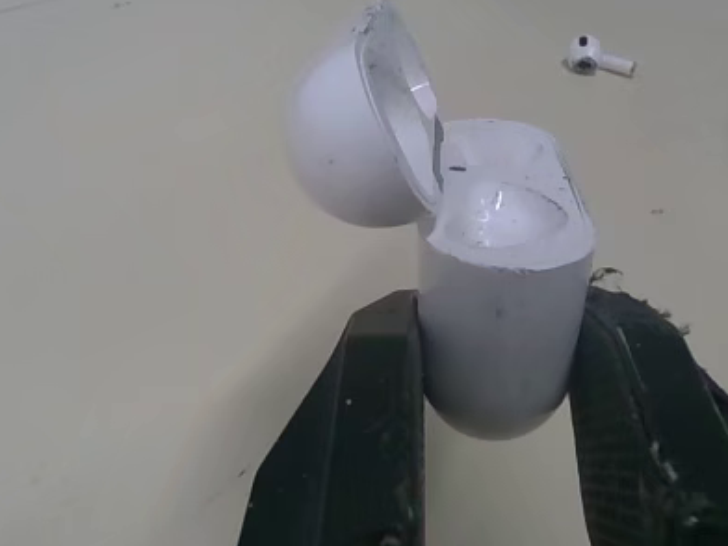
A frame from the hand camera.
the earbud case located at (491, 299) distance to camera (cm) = 7.7
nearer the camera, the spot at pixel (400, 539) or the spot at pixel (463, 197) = spot at pixel (400, 539)
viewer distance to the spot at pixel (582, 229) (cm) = 8.0
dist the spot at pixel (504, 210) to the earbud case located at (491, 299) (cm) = 1.2
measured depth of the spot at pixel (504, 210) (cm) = 8.3
